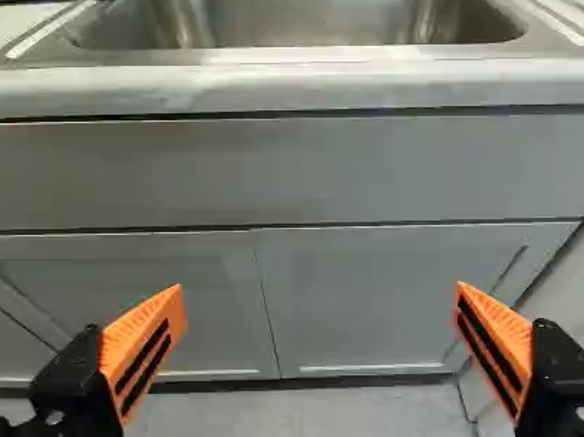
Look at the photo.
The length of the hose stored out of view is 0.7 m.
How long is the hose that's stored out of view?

The hose is 0.7 m long.

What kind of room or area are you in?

Likely a kitchen area

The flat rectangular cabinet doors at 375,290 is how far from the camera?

22.2 inches

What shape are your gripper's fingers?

They are wedge-shaped, tapering toward their tips.

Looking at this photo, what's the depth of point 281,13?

26.7 inches

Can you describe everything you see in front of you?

I'm facing a metal sink set into a pale countertop, with a plain grey panel and cabinet doors beneath it. A grey floor shows at the bottom of the view. My two orange gripper fingers are spread apart on the left and right, with nothing held between them.

